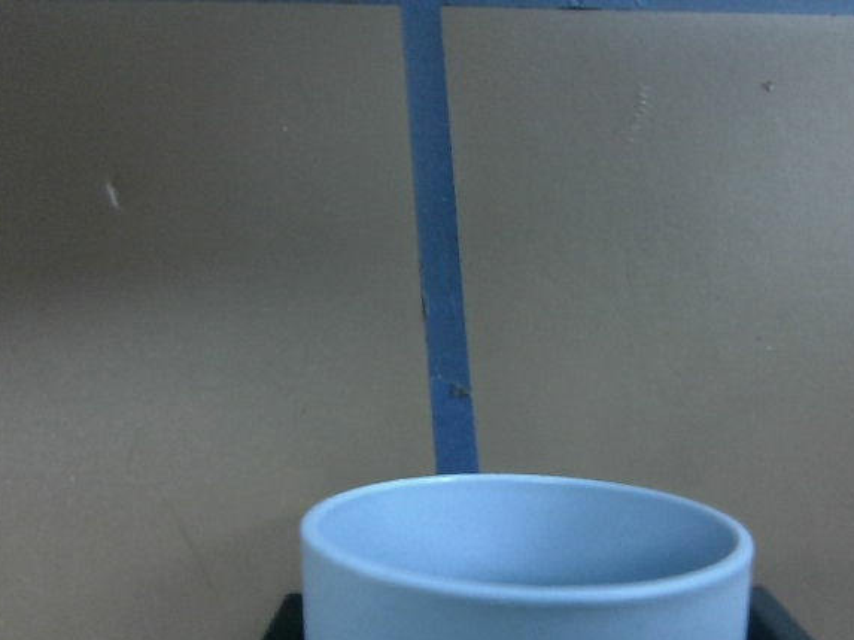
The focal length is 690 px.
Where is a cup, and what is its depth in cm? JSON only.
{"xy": [519, 628], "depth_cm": 9.7}
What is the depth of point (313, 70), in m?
0.167
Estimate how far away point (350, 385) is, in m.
0.164
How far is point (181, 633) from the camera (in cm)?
15.5
